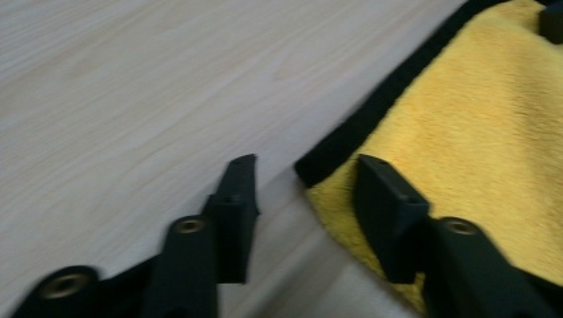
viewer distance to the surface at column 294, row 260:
105 mm
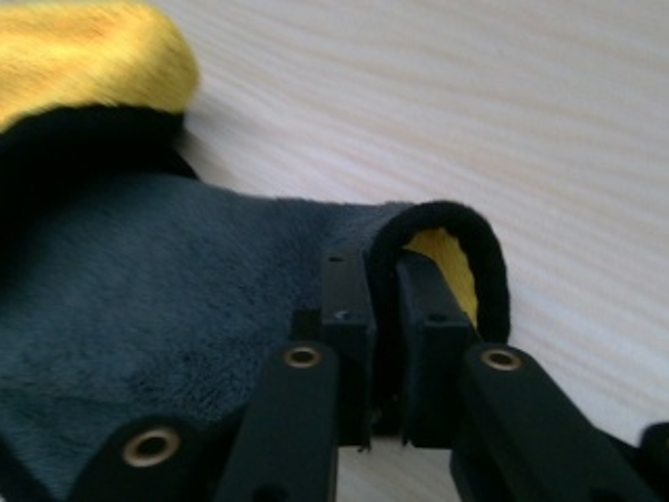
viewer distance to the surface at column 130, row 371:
111 mm
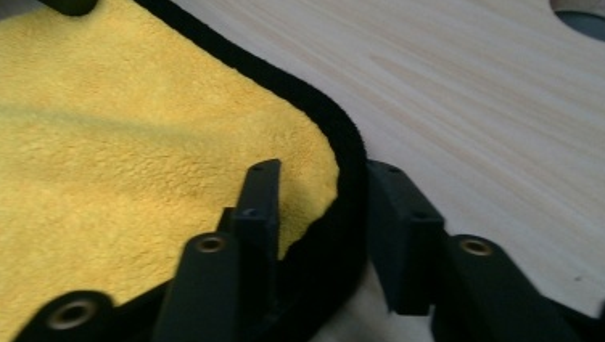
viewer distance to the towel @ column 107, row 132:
105 mm
